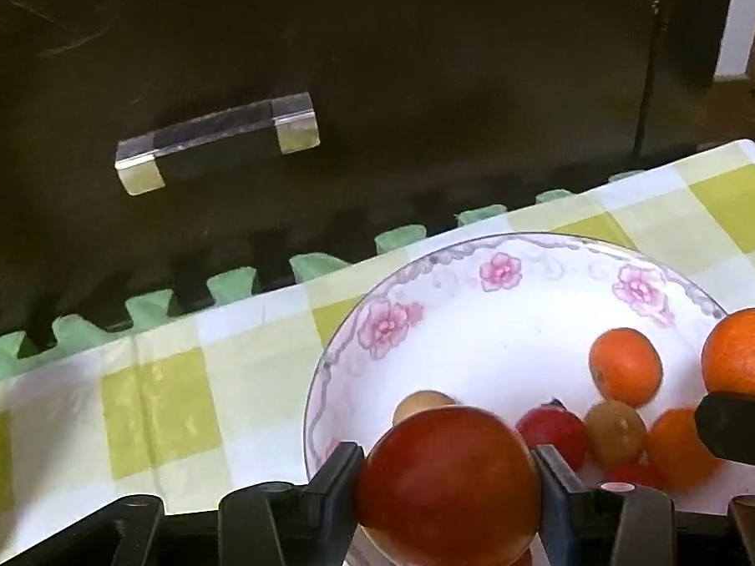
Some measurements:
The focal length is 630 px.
in the frame, does the small orange near <623, 359> sit left or right of the flowered white plate near <494, 321>?
right
So if the flowered white plate near <494, 321> were to go to where the large red tomato near <447, 487> is, what's that move in the camera's left/right, up/down and forward/back? Roughly is fine.
left: 2 centimetres, down: 3 centimetres, back: 16 centimetres
When the small orange near <623, 359> is moved to the large red tomato near <447, 487>, is the motion up or down in the image?
down
In this wrist-camera image, is the small orange near <623, 359> farther from the camera than the large red tomato near <447, 487> or closer to it?
farther
